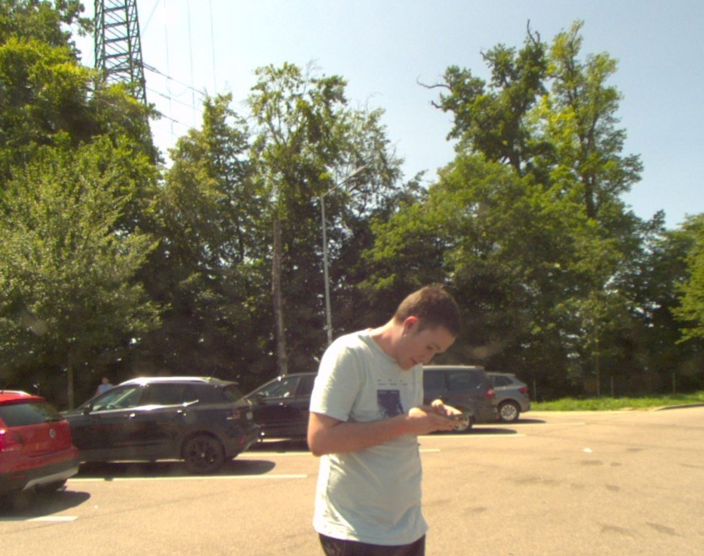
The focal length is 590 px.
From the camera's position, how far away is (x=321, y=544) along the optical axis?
1.85 meters

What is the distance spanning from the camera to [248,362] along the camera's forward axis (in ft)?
82.3

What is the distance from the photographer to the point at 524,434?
14.8 m

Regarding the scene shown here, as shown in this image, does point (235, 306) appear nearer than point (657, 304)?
Yes

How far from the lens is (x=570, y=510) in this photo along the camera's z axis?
263 inches

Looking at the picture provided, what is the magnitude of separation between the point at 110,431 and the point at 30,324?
355 inches

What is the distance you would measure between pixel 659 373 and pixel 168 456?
3387 centimetres

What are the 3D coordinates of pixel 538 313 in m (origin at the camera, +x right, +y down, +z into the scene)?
(8.23, 1.69, 26.64)

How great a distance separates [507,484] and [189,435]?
497 centimetres

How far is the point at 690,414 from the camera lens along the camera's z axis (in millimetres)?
19450

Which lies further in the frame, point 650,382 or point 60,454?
point 650,382

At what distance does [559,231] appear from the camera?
30.8 m

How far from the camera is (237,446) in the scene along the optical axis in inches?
361

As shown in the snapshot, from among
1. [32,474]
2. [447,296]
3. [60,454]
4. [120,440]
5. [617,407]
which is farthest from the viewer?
[447,296]

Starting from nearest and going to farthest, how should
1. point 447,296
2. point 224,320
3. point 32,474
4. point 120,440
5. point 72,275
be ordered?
point 32,474 < point 120,440 < point 72,275 < point 224,320 < point 447,296

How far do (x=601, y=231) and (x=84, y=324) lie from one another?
96.3 ft

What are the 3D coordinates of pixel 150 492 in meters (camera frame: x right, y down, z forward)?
(-3.03, 3.18, 8.27)

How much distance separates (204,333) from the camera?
26.7 meters

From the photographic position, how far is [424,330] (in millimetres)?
26554

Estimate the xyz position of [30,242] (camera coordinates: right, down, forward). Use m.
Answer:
(-8.90, -0.94, 16.24)

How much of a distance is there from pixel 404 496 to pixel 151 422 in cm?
803

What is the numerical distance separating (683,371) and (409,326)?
60.3 feet

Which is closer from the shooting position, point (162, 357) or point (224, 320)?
point (162, 357)
